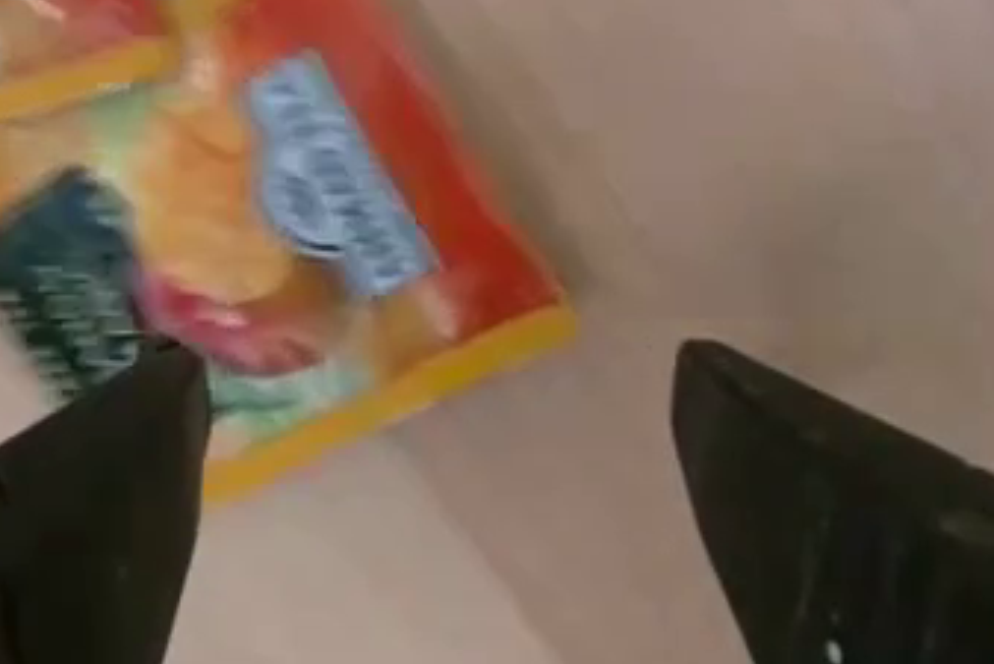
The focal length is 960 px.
Input: From the wrist camera, does the flat orange-edged red tea sachet near (261,237) show up left or right of the gripper?
Output: Looks like left.
Input: Tell me how much farther the gripper must advance to line up with the flat orange-edged red tea sachet near (261,237).
Output: I'd say 2.9 centimeters.
Input: Looking through the gripper camera, what's the vertical distance between the gripper's aim line and the flat orange-edged red tea sachet near (261,237)?
Output: Roughly 0.8 centimeters up.
